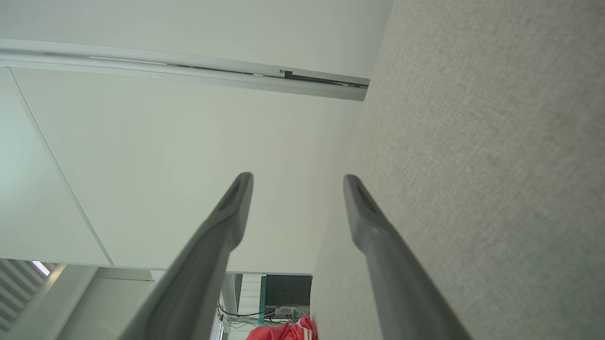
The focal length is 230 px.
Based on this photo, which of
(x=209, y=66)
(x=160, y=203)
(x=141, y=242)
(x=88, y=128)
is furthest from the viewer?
(x=141, y=242)

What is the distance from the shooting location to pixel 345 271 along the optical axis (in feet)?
1.19

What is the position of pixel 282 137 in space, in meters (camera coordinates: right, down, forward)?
(-0.061, -0.095, 0.748)

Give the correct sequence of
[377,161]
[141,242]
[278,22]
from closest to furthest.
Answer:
[377,161] < [278,22] < [141,242]

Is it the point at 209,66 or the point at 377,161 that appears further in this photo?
the point at 209,66

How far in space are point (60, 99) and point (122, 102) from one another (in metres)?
0.19

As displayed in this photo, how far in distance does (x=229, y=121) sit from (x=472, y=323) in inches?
27.77

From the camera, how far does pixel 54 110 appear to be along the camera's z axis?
680mm

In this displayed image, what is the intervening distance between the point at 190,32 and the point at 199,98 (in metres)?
0.17

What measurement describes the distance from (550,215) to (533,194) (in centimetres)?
1.2

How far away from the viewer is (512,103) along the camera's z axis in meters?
0.13

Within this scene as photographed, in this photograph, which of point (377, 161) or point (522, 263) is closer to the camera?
point (522, 263)

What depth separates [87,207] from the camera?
3.005ft

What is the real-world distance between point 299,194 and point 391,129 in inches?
25.88

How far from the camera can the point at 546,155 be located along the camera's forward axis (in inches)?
4.25

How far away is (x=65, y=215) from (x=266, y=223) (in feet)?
2.85

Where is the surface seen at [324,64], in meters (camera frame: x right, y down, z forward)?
(0.064, -0.281, 0.631)

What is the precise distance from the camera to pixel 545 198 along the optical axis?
0.11 m

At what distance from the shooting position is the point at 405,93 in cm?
23.7

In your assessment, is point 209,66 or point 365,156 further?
point 209,66

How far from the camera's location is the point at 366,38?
0.59 metres

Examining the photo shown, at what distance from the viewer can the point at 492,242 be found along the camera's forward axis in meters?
0.13

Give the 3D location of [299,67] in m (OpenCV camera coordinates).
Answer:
(-0.005, -0.273, 0.634)
